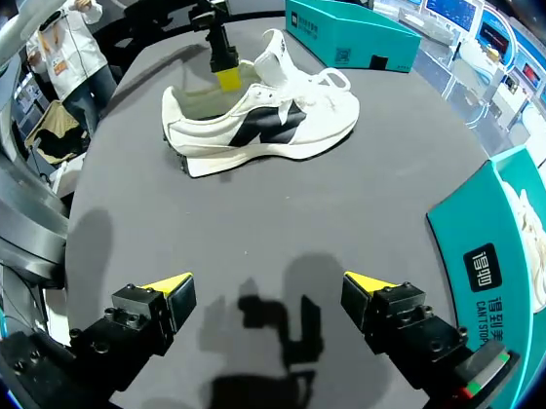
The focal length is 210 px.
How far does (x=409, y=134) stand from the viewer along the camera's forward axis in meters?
0.316

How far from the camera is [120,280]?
21.6cm

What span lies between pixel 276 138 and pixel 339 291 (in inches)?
8.07

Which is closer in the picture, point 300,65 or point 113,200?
point 113,200

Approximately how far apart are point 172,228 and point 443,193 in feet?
1.390

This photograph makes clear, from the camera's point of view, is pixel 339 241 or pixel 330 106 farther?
pixel 330 106

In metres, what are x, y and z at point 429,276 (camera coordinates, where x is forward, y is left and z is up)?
(0.209, -0.213, -0.098)

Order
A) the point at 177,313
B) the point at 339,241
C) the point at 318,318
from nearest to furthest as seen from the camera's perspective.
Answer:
the point at 177,313, the point at 318,318, the point at 339,241

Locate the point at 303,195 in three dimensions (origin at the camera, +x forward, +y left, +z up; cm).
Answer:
(26.7, -4.0, 1.2)

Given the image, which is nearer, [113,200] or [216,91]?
[216,91]

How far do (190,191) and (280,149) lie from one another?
0.139 meters

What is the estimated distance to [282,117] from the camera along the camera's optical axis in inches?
9.45

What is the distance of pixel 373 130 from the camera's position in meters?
0.318

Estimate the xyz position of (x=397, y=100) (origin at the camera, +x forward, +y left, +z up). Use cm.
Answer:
(36.3, -28.2, 23.3)

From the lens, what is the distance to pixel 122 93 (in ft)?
1.404

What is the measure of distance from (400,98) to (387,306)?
486mm

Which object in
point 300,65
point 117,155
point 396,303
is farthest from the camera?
point 300,65

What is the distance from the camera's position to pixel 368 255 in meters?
0.229

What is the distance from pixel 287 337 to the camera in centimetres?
19.2

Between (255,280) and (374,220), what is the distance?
6.61 inches

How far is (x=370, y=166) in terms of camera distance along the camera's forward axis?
285mm

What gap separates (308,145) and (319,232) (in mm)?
121

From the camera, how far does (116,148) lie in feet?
1.067
